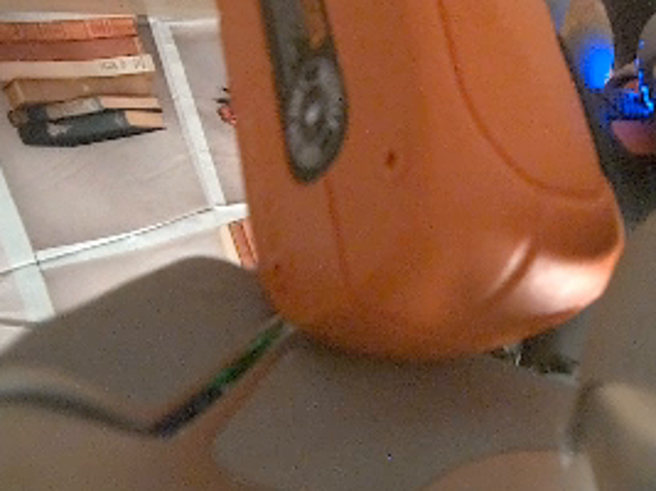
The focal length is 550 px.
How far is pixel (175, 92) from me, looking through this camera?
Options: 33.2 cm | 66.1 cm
66.1 cm
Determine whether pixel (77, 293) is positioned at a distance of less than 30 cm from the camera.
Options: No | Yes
No
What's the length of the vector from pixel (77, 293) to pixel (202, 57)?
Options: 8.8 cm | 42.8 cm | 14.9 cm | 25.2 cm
25.2 cm
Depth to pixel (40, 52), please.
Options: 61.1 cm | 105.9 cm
61.1 cm
